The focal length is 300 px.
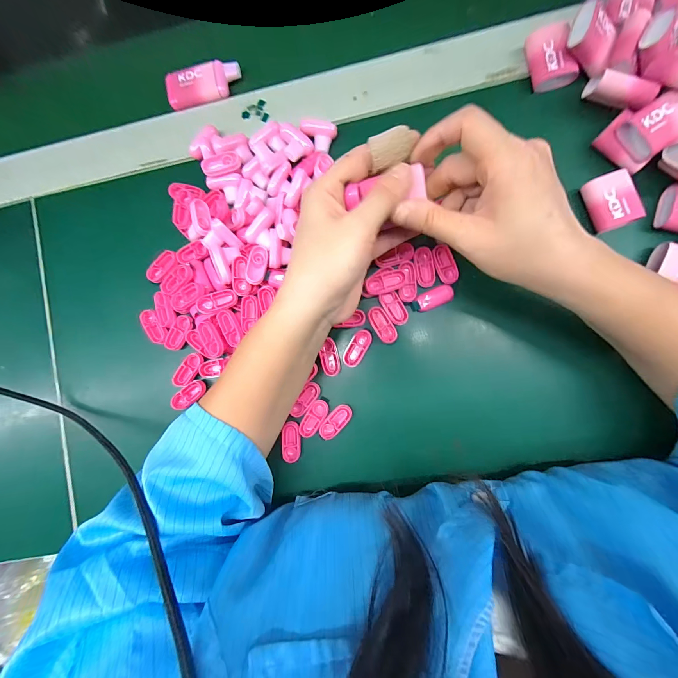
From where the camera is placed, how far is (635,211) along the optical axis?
24.2 cm

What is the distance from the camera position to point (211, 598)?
161 millimetres

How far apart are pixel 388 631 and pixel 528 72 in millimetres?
410

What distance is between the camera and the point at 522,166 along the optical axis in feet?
0.530

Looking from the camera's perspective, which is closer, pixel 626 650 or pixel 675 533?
pixel 626 650

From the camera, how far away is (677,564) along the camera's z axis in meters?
0.149

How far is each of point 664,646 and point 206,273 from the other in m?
0.351

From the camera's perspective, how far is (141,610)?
16.0cm

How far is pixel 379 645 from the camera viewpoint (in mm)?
139

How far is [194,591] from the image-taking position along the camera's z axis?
0.172 metres

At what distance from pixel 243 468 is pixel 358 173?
0.679ft

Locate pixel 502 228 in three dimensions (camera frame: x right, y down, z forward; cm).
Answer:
(9.5, -6.5, 17.7)

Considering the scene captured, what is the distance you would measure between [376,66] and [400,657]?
0.419 m

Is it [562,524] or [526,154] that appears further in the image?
[562,524]

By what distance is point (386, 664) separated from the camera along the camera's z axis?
0.134 metres

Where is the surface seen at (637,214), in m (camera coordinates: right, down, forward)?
(0.237, -0.099, 0.242)

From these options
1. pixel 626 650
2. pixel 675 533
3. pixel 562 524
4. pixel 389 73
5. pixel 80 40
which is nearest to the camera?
pixel 626 650

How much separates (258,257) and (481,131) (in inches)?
7.18

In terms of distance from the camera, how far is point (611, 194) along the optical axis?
0.800ft

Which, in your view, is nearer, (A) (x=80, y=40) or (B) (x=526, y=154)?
(B) (x=526, y=154)

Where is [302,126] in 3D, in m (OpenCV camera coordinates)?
(-0.033, -0.192, 0.274)

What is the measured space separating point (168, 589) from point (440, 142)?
0.953 feet

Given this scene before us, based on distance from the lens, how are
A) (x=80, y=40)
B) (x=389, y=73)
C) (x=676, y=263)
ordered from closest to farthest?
1. (x=676, y=263)
2. (x=389, y=73)
3. (x=80, y=40)
